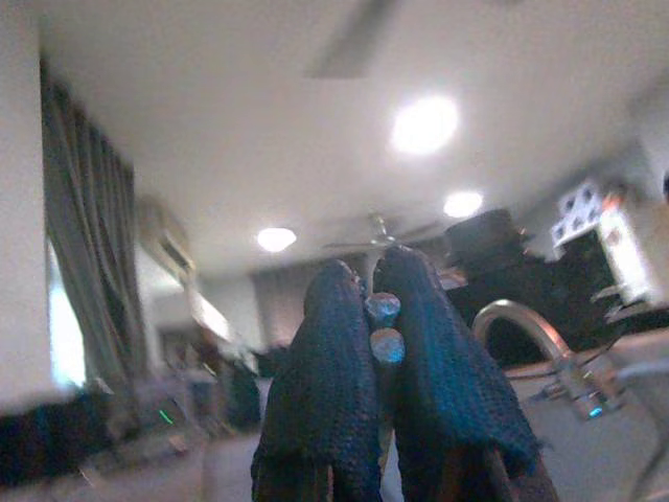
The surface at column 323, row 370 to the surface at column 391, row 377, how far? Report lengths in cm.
1.3
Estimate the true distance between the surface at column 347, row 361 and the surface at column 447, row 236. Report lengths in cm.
85.9
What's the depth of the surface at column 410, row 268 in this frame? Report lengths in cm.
8.1
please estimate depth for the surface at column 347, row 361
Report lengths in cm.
6.3
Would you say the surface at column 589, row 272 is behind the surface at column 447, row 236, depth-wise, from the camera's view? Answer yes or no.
no
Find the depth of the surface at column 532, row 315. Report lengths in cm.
42.5
